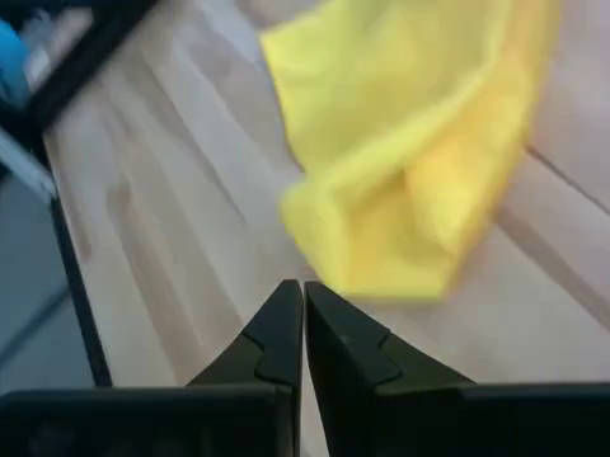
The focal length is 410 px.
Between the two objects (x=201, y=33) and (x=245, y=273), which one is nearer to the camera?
(x=245, y=273)

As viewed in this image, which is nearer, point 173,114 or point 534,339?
point 534,339

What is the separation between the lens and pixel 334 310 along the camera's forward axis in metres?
0.087

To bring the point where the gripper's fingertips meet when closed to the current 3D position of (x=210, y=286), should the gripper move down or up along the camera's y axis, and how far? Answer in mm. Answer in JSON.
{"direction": "down", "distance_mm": 30}

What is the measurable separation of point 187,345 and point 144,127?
0.250m

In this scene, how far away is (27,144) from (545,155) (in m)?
0.582

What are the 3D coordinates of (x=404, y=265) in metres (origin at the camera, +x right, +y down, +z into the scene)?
(0.062, 0.024, 0.268)

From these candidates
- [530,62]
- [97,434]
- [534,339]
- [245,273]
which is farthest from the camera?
[245,273]

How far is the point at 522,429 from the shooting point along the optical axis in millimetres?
39

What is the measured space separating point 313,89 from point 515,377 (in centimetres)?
25.1

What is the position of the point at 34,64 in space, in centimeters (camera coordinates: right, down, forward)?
(-42.7, -26.0, 61.6)

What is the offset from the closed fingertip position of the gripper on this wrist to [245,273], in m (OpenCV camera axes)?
(-0.049, 0.017, 0.217)

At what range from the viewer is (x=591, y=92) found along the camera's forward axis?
256 millimetres

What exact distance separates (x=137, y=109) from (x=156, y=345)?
0.271 meters

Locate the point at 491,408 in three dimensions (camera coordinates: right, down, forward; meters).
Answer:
(0.016, 0.016, 0.037)

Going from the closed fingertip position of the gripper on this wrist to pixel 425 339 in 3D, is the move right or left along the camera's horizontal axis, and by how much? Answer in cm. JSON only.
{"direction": "right", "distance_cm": 7.0}

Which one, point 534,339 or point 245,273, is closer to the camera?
point 534,339

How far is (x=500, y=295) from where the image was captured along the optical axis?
0.246 metres

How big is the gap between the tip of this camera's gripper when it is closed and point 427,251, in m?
0.168

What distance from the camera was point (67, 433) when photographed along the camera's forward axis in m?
0.035

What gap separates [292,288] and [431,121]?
0.631 feet

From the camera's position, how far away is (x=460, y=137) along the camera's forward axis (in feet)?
0.842

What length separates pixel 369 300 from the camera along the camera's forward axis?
0.278m

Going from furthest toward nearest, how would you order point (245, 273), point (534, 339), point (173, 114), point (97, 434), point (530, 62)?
point (173, 114)
point (245, 273)
point (530, 62)
point (534, 339)
point (97, 434)

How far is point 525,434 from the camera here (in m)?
0.039

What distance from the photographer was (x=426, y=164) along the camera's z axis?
0.257 metres

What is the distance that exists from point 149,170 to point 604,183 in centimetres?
37.3
